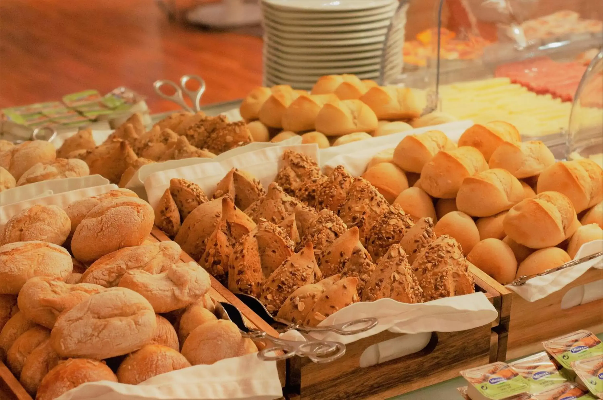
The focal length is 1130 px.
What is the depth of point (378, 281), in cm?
113.6
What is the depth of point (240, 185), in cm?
135.5
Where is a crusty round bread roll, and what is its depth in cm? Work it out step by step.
Position in the image: (104, 326)
Endpoints: (51, 340), (154, 311)
Size in pixels = √((154 − 51)² + (340 − 311)²) = 107 px
Real size ≈ 9.5 cm
Distance from the camera = focal length × real size / size in pixels = 1130 × 9.5 / 107 = 100.3 cm
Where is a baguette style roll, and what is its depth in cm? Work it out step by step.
Position in the image: (541, 220)
Endpoints: (505, 228), (575, 213)
Size in pixels = √((575 − 505)² + (228 − 213)²) = 72 px
Real size ≈ 8.0 cm
Distance from the camera = focal length × real size / size in pixels = 1130 × 8.0 / 72 = 125.6 cm
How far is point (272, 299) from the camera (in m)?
1.146
